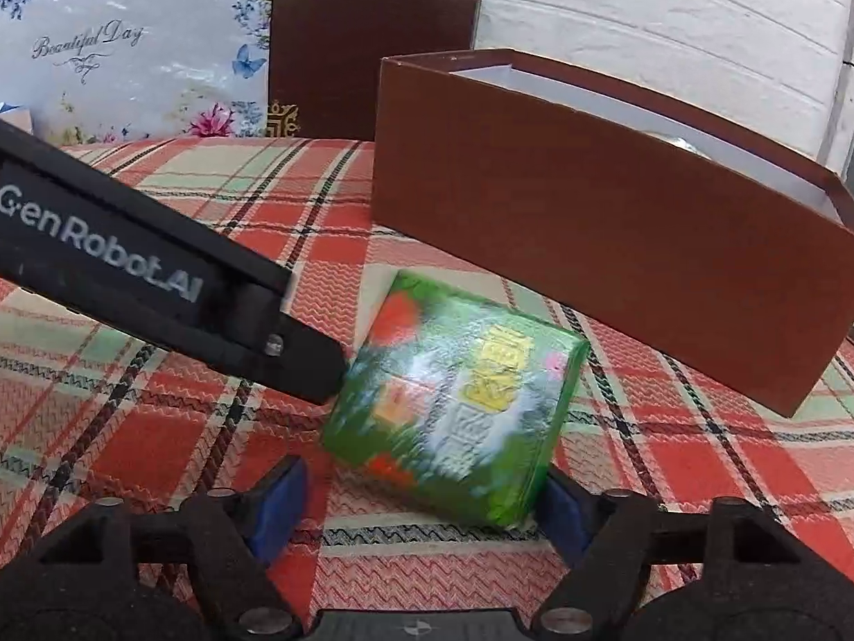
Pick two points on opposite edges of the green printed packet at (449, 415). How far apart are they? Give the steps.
Actual size ≈ 5.5 cm
Endpoints: (414, 500), (496, 303)
Size in pixels = √((496 − 414)² + (500 − 303)²) = 213 px
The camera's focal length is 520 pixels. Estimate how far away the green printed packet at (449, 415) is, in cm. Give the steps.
Depth = focal length × actual size ÷ size in pixels = 520 × 5.5 ÷ 213 = 13.4 cm
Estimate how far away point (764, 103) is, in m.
0.477
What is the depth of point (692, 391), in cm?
22.6
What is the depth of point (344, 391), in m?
0.128
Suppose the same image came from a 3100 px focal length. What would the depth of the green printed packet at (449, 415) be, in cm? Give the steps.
Depth = focal length × actual size ÷ size in pixels = 3100 × 5.5 ÷ 213 = 80.0 cm
